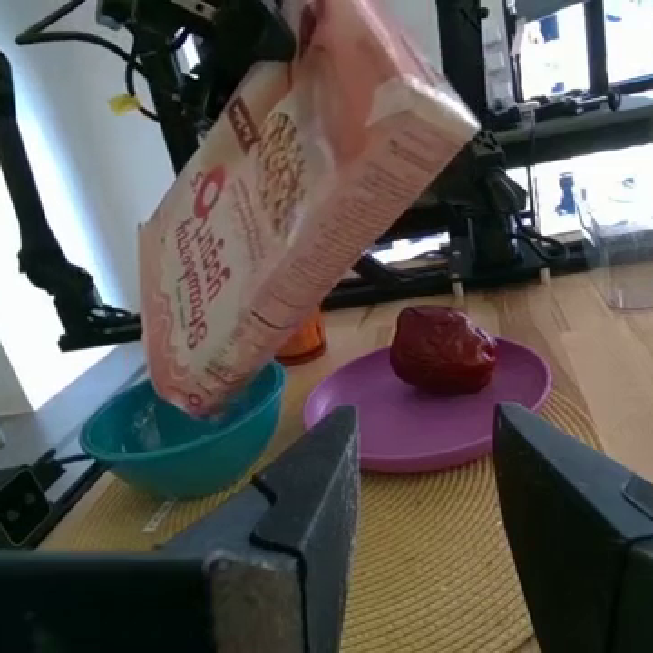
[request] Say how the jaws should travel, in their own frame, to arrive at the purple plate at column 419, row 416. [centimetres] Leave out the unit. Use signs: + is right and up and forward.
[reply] 2.6, -17.3, 32.0
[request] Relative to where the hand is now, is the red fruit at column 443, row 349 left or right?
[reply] right
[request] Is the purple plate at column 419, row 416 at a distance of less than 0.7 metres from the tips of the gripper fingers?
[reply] Yes
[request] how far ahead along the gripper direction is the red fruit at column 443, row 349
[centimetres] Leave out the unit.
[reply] 33.0
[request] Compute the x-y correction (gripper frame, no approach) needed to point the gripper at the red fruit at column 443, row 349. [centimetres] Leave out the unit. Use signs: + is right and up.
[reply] 4.3, -12.0
